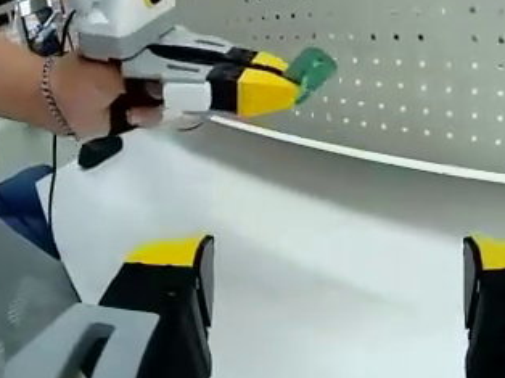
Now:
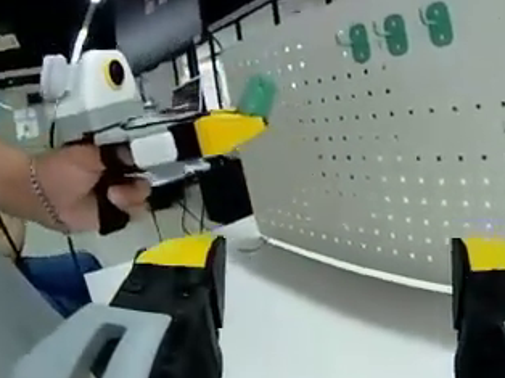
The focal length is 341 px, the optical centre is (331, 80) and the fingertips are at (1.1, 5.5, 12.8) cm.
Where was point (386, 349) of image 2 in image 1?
[326, 224]
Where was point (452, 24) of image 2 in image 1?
out of view
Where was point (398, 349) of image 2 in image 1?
[337, 224]
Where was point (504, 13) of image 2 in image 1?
out of view
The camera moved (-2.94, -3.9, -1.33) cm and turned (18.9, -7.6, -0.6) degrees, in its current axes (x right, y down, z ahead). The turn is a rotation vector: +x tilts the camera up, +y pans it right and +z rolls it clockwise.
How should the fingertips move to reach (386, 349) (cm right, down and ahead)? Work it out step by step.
Match in image 1: (326, 224)
Lens distortion: too large to triangulate
Depth ~ 26.6 cm
Right of the camera ~ 5.6 cm
Down from the camera ~ 27.7 cm
Offset = (right, down, depth) - fingertips = (5.6, 27.7, 26.6) - (1.1, 5.5, 12.8) = (4.5, 22.2, 13.8) cm
Would closing now pinch that exact spot? no
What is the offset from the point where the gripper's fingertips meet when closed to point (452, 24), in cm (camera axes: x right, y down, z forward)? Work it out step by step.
Match in image 1: out of view, so can't triangulate
Depth ~ 31.8 cm
Right of the camera ~ 11.9 cm
Down from the camera ~ -5.5 cm
Offset = (right, down, depth) - fingertips = (11.9, -5.5, 31.8) - (1.1, 5.5, 12.8) = (10.8, -11.0, 19.0) cm
Would closing now pinch that exact spot? no
